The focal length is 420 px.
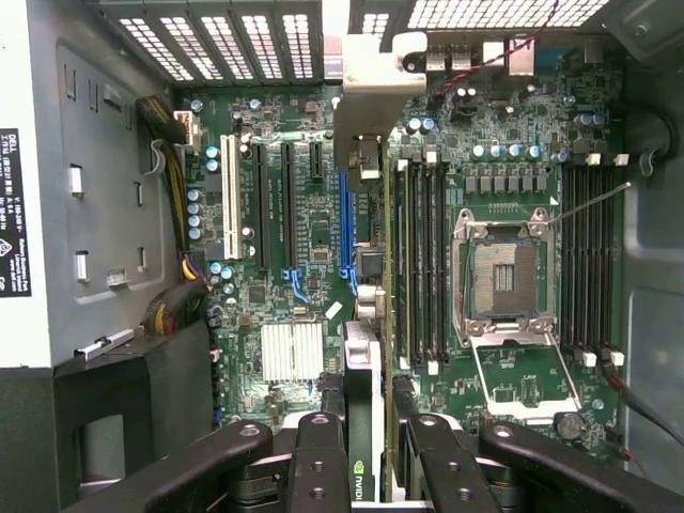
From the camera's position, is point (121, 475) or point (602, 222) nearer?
point (121, 475)

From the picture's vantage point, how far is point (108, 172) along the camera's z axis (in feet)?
0.697

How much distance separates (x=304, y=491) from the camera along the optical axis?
74mm

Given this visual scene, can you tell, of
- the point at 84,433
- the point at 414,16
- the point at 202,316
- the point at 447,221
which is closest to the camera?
the point at 84,433

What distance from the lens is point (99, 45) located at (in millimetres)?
206

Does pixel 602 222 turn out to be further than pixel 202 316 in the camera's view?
Yes

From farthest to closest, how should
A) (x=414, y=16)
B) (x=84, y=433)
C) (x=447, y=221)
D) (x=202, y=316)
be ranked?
1. (x=447, y=221)
2. (x=202, y=316)
3. (x=414, y=16)
4. (x=84, y=433)

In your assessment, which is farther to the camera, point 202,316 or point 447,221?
point 447,221

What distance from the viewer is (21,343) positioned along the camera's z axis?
0.163 meters

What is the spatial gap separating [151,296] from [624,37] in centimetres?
33.0

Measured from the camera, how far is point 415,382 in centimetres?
31.3

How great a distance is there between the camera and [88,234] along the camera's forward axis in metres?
0.193

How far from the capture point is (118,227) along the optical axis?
0.221m

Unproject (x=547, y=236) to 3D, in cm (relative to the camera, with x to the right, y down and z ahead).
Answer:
(15.3, -1.9, 30.9)

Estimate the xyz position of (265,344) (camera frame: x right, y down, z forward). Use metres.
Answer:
(-0.054, 0.060, 0.303)

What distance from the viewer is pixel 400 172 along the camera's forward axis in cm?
29.6

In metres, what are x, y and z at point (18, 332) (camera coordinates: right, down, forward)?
(-0.126, 0.028, 0.162)

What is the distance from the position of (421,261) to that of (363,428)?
0.191 metres

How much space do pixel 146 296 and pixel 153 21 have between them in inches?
5.87

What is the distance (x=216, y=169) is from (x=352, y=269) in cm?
11.9

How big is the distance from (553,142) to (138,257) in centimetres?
29.3

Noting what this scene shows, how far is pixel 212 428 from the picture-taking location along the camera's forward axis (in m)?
0.304

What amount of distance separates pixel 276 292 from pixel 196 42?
0.546 ft
